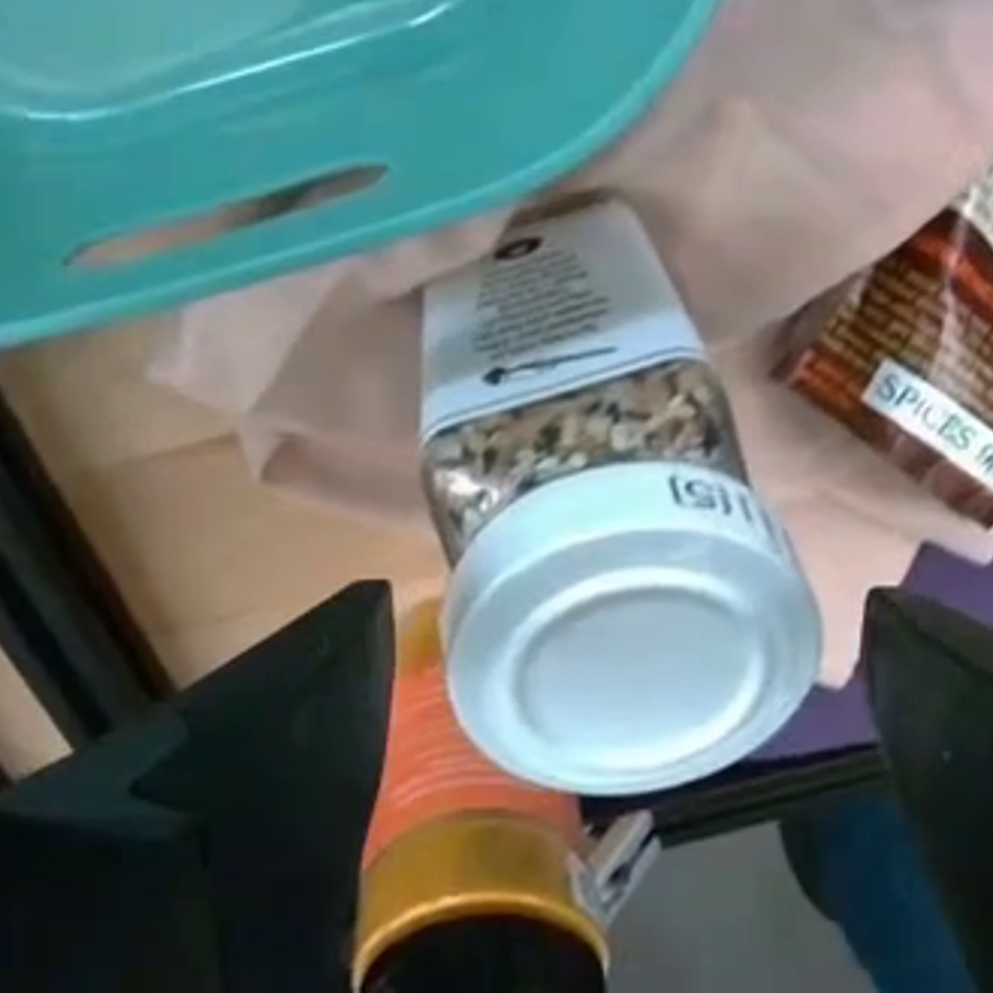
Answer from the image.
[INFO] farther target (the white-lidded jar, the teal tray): the teal tray
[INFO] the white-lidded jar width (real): 38 millimetres
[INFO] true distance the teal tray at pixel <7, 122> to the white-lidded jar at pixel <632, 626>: 143 millimetres
